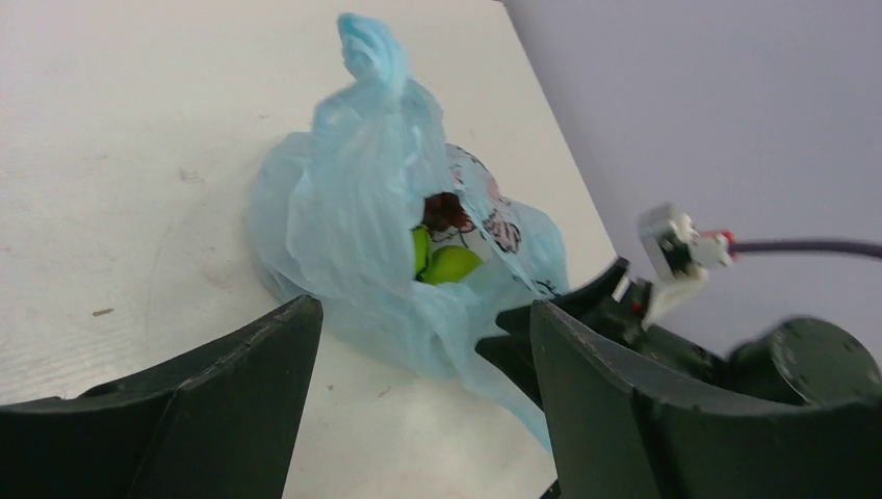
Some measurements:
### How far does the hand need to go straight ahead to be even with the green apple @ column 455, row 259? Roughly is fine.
16 cm

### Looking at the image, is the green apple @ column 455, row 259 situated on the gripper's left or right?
right

